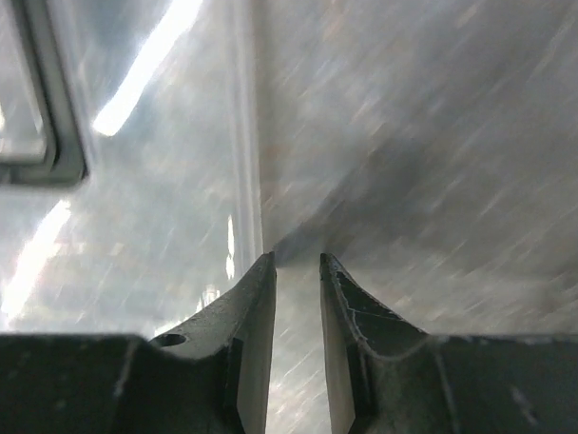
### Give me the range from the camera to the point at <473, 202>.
About 5.4 in

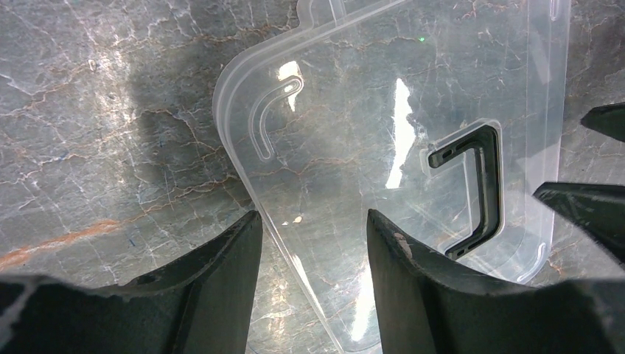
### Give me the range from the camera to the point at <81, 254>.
About 5.2 in

